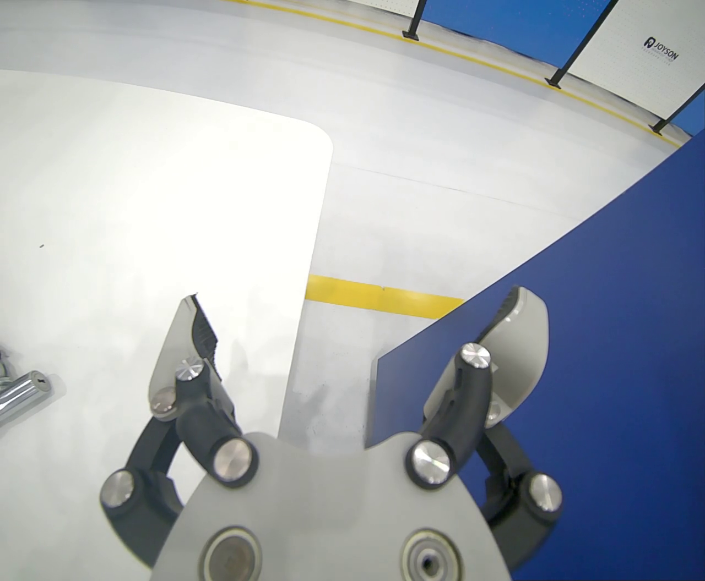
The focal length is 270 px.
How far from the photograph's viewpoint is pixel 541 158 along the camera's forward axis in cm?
160.8

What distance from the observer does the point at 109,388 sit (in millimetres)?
175

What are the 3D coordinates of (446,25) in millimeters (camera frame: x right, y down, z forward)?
(874, -2148, 2069)

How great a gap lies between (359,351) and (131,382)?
741 mm

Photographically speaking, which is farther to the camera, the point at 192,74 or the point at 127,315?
the point at 192,74

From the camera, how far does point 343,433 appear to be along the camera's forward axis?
752 millimetres

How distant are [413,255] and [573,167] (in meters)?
1.503

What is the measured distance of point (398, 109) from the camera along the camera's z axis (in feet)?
5.085

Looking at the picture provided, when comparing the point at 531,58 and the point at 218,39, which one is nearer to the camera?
the point at 218,39

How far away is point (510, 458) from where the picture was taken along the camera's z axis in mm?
77

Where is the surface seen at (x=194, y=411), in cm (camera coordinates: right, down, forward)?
(-4.1, 3.6, 7.2)

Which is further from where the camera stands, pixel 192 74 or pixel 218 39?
pixel 218 39

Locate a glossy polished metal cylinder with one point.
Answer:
(23, 394)

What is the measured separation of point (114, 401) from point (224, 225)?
0.534 feet

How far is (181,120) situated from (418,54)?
2.428 meters

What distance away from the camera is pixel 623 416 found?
15.4 cm

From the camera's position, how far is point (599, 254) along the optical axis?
0.671 feet

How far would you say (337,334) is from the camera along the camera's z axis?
0.888m
